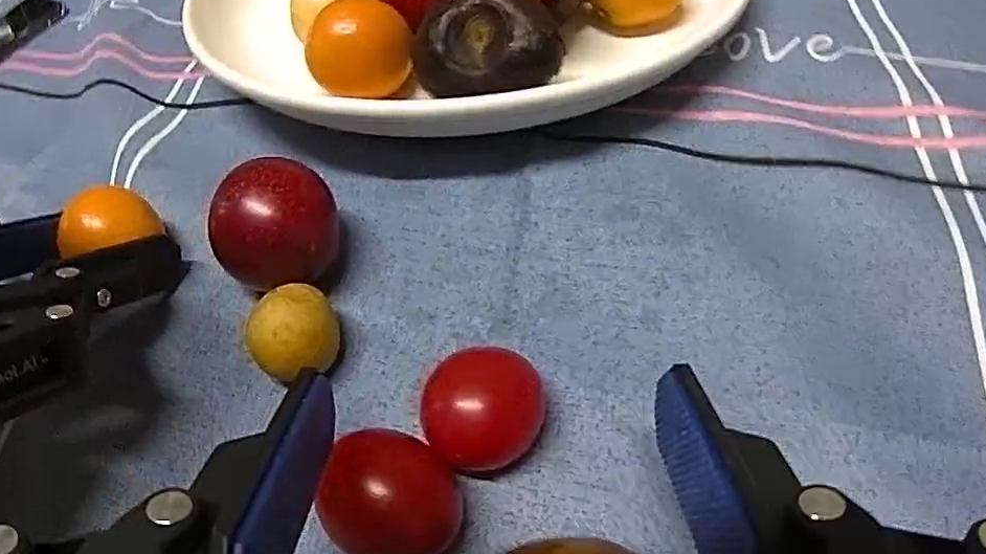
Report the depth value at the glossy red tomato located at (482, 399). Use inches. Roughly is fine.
around 5 in
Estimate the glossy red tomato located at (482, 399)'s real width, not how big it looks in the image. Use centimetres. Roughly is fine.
around 3 cm
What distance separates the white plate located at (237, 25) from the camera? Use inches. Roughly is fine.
around 11 in
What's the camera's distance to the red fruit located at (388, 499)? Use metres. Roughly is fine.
around 0.12 m
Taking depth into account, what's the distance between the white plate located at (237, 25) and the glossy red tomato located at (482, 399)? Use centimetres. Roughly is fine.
around 22 cm
